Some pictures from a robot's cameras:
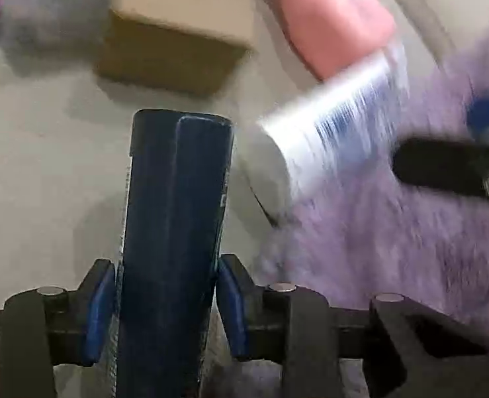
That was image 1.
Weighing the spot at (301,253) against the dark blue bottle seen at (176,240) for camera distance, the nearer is the dark blue bottle seen at (176,240).
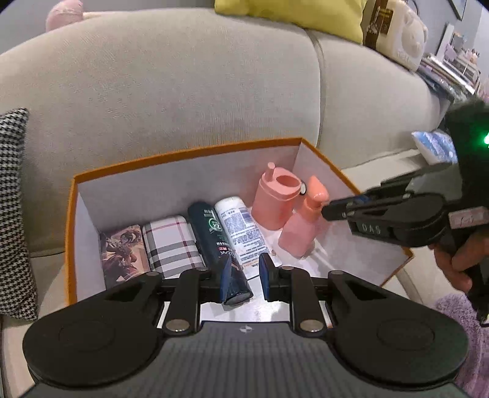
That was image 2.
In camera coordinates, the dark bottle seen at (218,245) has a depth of 257 millimetres.
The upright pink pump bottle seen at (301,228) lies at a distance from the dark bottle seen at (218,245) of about 102 millimetres.
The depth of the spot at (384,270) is 182 millimetres.
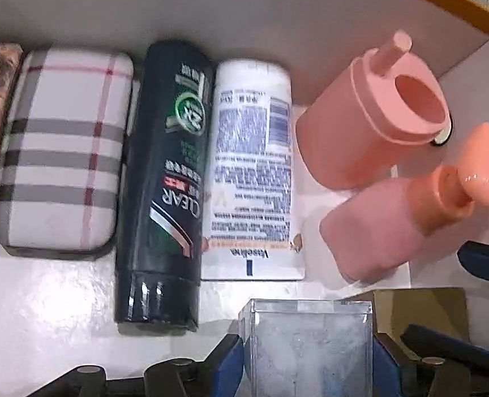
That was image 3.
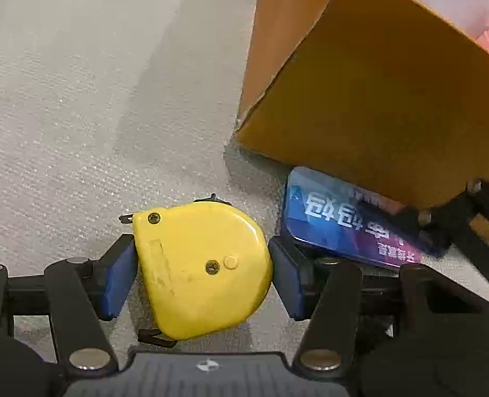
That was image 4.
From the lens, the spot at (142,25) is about 220 millimetres away.
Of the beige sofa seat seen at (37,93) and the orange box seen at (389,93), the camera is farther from the beige sofa seat.
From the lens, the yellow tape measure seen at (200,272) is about 126 millimetres away.
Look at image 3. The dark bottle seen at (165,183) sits 173 millimetres from the camera.
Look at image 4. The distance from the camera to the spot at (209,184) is 194 millimetres.
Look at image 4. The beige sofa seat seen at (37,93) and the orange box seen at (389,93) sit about 169 millimetres from each other.
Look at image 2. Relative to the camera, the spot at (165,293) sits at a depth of 86 millimetres.
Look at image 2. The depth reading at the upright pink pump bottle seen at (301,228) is 272 millimetres.
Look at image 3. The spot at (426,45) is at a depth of 192 millimetres.
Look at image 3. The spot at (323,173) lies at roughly 228 millimetres from the camera.
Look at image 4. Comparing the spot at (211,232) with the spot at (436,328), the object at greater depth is the spot at (211,232).
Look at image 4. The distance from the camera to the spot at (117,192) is 175 millimetres.
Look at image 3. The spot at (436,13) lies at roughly 170 millimetres from the camera.
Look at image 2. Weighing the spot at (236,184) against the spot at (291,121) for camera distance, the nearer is the spot at (236,184).
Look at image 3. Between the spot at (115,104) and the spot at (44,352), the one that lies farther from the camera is the spot at (115,104).
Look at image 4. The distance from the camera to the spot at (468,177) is 191 millimetres.
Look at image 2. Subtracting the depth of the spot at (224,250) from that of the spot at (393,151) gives 334 millimetres.
